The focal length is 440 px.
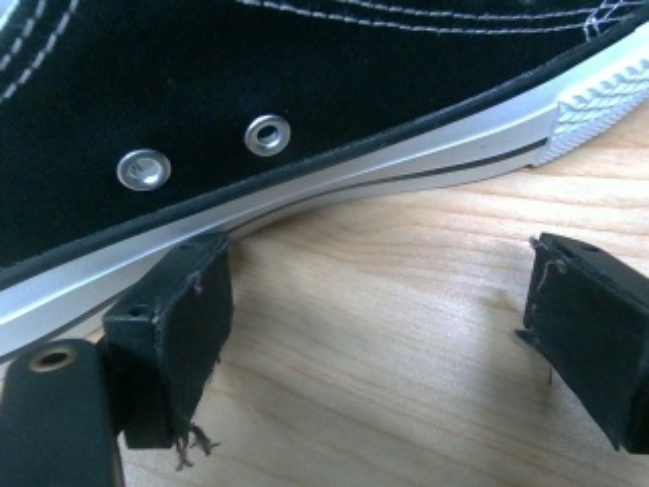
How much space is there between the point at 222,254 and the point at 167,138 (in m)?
0.023

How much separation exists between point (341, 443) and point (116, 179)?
6.8 centimetres

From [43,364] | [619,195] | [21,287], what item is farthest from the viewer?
[619,195]

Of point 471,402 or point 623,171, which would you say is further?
point 623,171

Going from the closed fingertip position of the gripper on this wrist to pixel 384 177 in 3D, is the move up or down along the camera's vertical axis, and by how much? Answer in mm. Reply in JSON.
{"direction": "up", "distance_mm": 22}

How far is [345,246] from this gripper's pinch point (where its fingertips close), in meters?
0.009

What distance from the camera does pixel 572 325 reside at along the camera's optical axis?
0.076 m

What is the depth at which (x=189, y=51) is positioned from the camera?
0.064 metres

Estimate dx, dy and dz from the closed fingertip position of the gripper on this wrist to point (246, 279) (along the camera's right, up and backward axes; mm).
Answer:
(-31, -3, 0)

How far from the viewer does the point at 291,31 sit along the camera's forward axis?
69 mm

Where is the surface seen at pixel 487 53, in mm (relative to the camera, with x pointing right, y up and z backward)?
(34, 39, -89)

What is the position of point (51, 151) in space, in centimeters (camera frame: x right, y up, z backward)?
(-4.0, 1.4, -6.6)

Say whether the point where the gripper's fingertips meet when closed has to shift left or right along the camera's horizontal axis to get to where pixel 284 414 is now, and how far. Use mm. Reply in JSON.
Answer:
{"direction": "left", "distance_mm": 20}

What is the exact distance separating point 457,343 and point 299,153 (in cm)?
5.7

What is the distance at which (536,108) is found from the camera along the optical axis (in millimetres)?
101

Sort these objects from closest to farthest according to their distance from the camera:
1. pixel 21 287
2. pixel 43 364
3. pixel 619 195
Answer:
pixel 43 364, pixel 21 287, pixel 619 195

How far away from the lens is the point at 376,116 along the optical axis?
0.087 meters

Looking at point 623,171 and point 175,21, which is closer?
point 175,21

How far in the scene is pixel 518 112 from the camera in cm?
10.0

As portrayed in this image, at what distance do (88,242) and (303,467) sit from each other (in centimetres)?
6.2

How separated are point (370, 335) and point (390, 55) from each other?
0.061 meters

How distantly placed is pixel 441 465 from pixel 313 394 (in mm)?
31

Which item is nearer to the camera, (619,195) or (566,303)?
(566,303)

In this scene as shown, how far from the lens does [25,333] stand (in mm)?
91

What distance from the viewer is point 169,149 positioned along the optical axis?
0.073 meters

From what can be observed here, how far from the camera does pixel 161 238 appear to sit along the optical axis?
80mm

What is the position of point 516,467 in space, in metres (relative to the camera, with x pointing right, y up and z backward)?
(0.040, -0.047, -0.090)
